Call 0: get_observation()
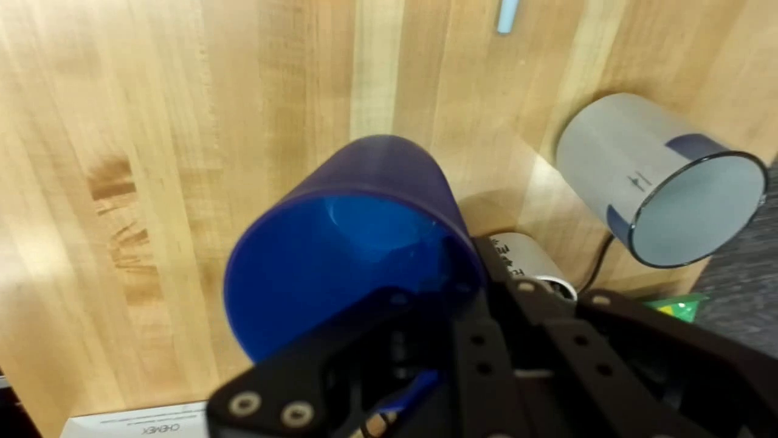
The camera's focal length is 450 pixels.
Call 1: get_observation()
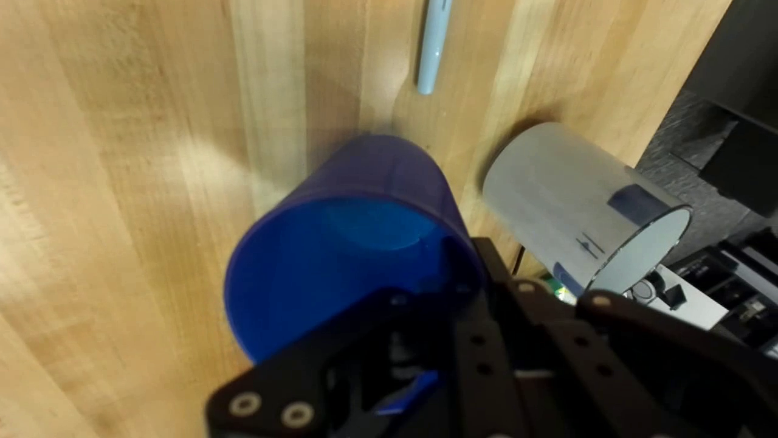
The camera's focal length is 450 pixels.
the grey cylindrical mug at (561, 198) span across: 6.9 cm
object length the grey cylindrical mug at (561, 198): 11.0 cm
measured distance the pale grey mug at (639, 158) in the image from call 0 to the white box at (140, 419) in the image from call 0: 45.2 cm
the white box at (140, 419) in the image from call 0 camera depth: 40.7 cm
